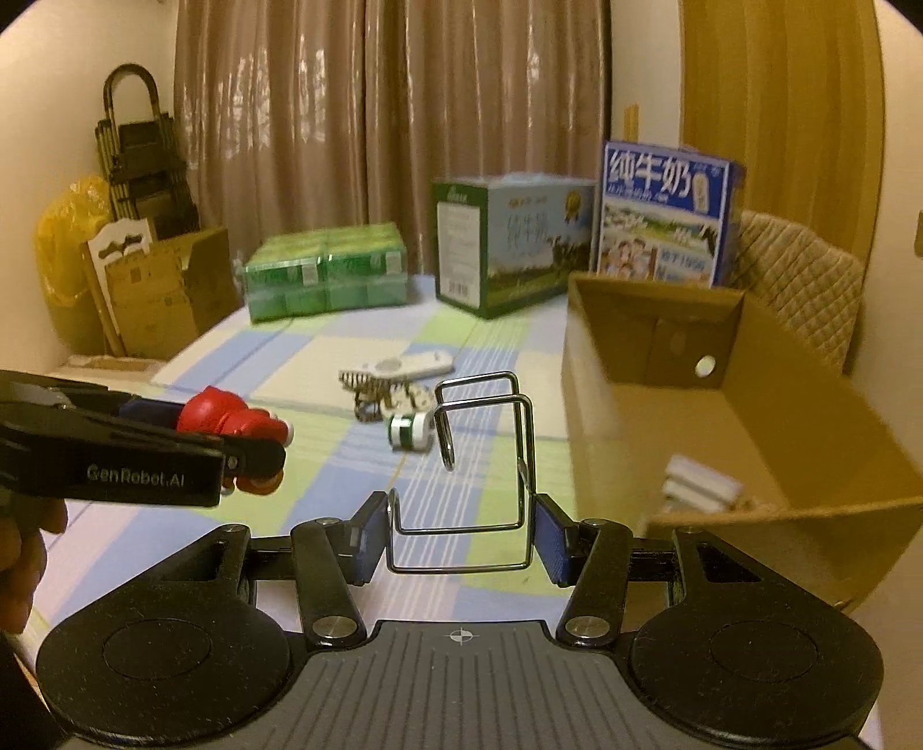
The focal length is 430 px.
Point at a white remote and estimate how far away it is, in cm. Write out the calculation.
Position in the image: (431, 363)
Edge pixels: (369, 373), (453, 360)
Apparent size = sqrt((453 - 369)^2 + (373 - 360)^2) = 85 px
Actual size: about 9.9 cm
Depth = focal length * actual size / apparent size = 430 * 9.9 / 85 = 50.1 cm
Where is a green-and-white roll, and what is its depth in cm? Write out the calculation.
Position in the image: (408, 431)
Edge pixels: (409, 413), (411, 450)
Apparent size = sqrt((411 - 409)^2 + (450 - 413)^2) = 37 px
Actual size: about 3.3 cm
Depth = focal length * actual size / apparent size = 430 * 3.3 / 37 = 38.4 cm
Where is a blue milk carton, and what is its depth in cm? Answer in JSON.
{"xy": [671, 204], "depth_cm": 54.9}
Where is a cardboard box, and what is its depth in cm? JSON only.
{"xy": [786, 464], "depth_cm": 31.4}
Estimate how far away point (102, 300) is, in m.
1.072
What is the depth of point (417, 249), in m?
1.567
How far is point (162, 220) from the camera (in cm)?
147.2
